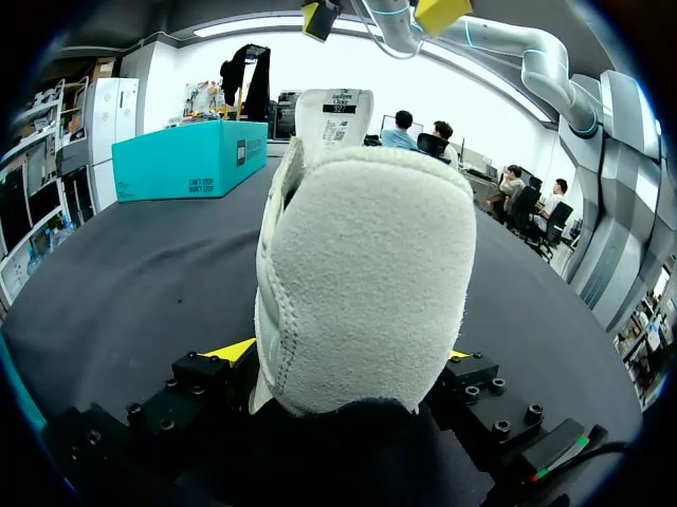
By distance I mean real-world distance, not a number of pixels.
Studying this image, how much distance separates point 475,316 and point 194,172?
1.490 feet

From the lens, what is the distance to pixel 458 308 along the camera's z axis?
2.06 inches

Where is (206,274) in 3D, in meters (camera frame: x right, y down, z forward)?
(-0.118, 0.014, 0.178)

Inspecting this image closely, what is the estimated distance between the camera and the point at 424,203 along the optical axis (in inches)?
1.87

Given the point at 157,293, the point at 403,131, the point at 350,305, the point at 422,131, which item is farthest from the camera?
the point at 422,131

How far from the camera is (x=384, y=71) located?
88.50 inches

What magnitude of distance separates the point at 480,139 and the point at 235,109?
3628mm

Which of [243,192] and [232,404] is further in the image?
[243,192]

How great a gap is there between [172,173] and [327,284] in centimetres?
42.4

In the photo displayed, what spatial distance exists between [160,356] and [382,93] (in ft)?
11.12

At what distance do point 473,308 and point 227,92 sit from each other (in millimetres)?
2514

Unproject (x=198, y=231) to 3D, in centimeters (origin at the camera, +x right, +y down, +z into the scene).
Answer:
(-17.4, -3.4, 24.1)

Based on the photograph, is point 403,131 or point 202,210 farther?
point 403,131

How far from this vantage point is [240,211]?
30.4 centimetres

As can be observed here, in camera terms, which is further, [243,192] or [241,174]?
[241,174]

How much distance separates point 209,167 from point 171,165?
0.09 meters

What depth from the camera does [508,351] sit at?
139mm

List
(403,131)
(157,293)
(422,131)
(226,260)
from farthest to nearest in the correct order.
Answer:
(422,131)
(403,131)
(226,260)
(157,293)

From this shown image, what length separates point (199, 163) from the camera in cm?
30.7

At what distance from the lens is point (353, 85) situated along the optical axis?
7.715ft

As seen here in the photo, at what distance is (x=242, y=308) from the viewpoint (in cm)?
15.3

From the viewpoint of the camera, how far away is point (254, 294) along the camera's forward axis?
16.9 cm

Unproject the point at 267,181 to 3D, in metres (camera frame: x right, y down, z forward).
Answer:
(-0.158, -0.177, 0.469)
